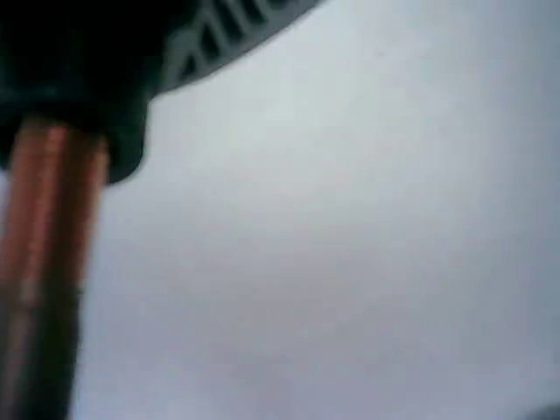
In camera coordinates, the point at 551,398 has a depth of 184 mm.
A straight line from the point at 226,381 to the point at 302,394 would be 38 mm long.
Looking through the camera, the point at 226,381 is about 197 mm away.
Looking through the camera, the point at 556,311 is about 204 mm away.
The z-distance from the camera to the point at 302,394 is 196 mm.
